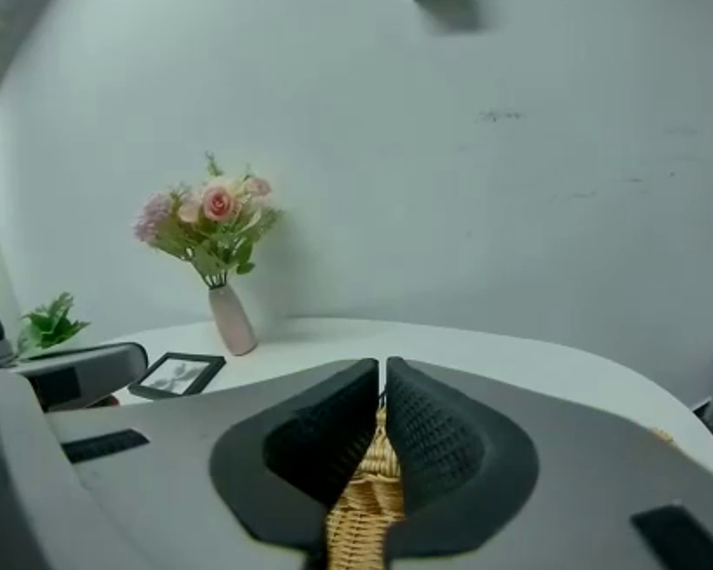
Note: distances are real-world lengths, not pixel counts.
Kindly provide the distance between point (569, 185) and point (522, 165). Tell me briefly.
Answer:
approx 102 mm
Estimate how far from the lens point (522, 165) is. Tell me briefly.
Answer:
364 mm or so.
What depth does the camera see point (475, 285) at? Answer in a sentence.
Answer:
The camera is 469 mm from point (475, 285).
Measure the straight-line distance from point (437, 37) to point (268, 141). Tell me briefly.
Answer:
Best guess: 359 mm.
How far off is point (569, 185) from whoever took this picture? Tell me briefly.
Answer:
357 mm or so.
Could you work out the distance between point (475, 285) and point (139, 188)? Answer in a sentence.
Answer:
It's about 810 mm.
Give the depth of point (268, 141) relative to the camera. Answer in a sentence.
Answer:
Point (268, 141) sits about 433 mm away.
